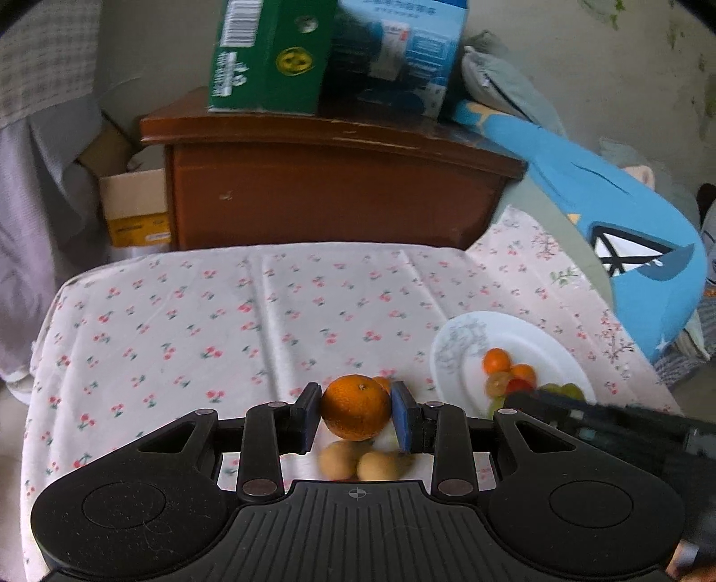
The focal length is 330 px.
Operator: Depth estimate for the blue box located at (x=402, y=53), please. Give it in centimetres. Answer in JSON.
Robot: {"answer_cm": 45.7}
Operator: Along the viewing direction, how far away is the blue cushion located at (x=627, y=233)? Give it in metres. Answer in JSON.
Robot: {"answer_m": 0.281}
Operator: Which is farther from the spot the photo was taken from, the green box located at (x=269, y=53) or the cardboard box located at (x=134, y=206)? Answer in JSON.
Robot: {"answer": "cardboard box"}
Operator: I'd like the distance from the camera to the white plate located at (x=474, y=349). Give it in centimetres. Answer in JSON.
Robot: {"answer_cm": 34.3}
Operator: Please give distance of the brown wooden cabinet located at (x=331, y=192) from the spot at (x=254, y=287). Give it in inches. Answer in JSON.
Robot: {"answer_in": 5.8}
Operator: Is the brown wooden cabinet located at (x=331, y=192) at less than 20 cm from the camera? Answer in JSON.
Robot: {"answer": false}
